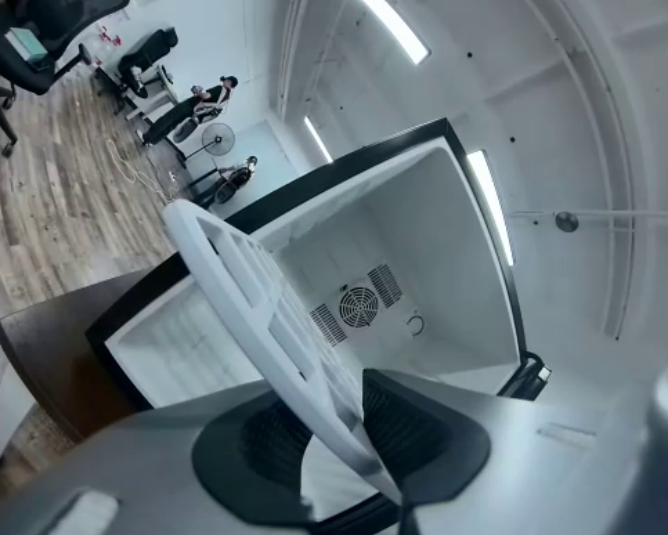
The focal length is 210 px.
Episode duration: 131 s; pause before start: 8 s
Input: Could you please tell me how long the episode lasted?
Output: The episode lasted 131 s.
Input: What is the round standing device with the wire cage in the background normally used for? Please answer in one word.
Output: Cooling
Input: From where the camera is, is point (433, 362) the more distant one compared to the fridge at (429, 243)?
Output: yes
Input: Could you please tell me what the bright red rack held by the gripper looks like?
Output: The rack held by the gripper is actually white, with rectangular openings and slats.
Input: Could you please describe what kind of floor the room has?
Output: The room has a wood-look plank floor in brown and greyish tones.
